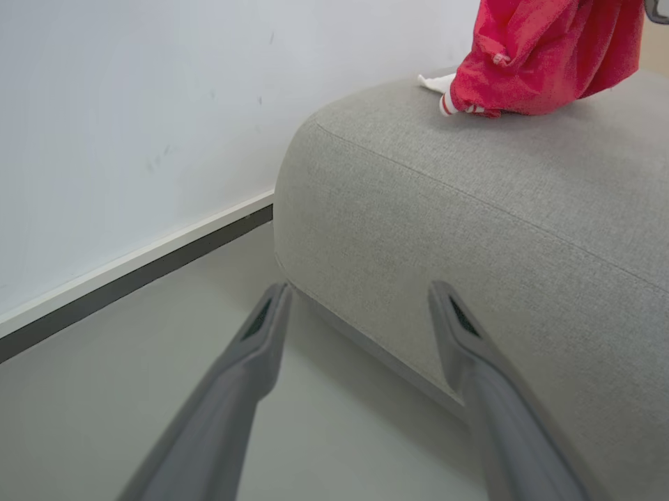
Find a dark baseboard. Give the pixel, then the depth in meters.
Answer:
(83, 307), 0.531 meters

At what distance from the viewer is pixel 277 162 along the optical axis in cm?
70.7

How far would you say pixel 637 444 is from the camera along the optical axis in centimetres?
25.0

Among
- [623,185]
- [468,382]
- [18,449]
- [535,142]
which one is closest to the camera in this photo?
[468,382]

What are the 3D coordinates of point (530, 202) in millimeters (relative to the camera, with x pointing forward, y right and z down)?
(282, 169, -41)

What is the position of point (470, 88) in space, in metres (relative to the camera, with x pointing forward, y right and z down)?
(0.329, 0.134, -0.160)

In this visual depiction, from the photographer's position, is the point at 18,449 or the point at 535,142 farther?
the point at 18,449

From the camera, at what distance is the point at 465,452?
42.2 cm

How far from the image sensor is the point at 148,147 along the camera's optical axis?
1.653ft

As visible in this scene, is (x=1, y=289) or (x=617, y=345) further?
(x=1, y=289)

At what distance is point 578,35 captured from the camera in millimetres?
296

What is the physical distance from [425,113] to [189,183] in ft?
1.319

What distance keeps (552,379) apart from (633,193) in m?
0.177

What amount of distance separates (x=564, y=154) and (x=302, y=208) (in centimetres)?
27.9

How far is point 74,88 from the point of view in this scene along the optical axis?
15.95 inches

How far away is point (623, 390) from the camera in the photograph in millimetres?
243

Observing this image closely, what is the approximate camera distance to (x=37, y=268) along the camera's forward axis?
46.3 cm

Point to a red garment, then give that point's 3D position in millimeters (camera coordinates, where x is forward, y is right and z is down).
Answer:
(541, 48), at (312, 196, -193)

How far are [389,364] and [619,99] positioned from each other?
474 mm
